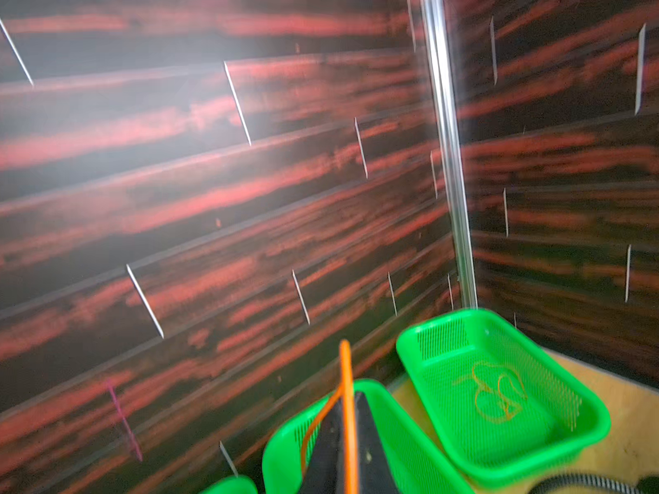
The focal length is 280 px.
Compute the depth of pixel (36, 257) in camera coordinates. 14.6 in
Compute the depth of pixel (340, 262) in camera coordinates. 23.5 in
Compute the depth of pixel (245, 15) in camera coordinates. 17.8 in
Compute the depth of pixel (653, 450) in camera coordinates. 16.3 in
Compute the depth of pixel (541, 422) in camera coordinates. 19.8 in
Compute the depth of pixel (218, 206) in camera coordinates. 18.3 in
